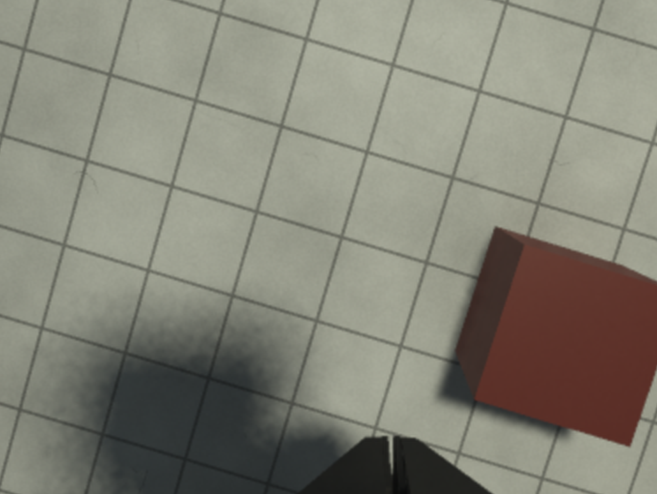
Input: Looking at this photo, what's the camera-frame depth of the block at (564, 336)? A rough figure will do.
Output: About 17 centimeters.
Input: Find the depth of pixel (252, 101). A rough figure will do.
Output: About 21 centimeters.
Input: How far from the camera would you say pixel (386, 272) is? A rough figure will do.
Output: Its depth is about 22 centimeters.
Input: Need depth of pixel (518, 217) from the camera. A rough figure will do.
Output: Somewhere near 21 centimeters.
